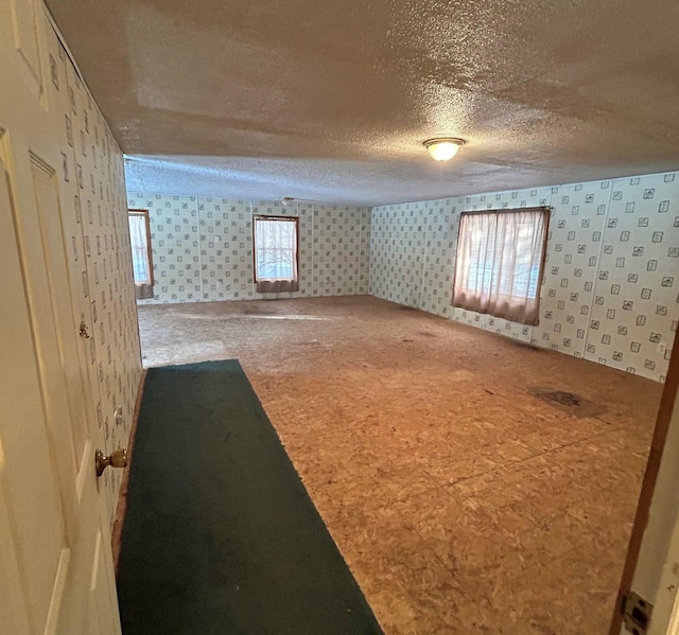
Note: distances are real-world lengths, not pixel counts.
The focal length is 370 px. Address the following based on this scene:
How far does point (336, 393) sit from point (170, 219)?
552cm

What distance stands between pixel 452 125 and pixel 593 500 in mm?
2363

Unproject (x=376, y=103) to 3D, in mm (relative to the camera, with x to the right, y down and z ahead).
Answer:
(198, -1157, 2004)

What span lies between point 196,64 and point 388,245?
6803 mm

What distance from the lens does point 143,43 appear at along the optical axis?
144cm

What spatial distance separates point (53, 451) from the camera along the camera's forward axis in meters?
0.61

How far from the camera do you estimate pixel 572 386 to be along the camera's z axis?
366 cm

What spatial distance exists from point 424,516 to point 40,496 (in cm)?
183

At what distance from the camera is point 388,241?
8.16m

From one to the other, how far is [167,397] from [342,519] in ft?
6.75

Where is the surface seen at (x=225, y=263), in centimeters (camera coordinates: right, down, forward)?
(-235, -111, 765)

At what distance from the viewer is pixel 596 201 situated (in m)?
4.22

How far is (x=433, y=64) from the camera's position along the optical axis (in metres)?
1.54

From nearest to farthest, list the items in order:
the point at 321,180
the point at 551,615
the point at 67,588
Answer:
the point at 67,588
the point at 551,615
the point at 321,180

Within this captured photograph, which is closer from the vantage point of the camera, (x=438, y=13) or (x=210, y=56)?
(x=438, y=13)

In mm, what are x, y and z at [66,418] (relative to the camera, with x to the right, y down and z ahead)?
(-516, 190, 701)

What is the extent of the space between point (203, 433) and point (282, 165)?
8.68ft

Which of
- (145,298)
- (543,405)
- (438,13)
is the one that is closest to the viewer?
(438,13)

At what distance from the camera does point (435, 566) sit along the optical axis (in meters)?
1.65

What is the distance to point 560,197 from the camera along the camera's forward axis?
4605 mm

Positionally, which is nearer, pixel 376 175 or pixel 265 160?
pixel 265 160

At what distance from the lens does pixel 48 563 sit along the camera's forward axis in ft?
1.73

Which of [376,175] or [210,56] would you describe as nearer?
[210,56]
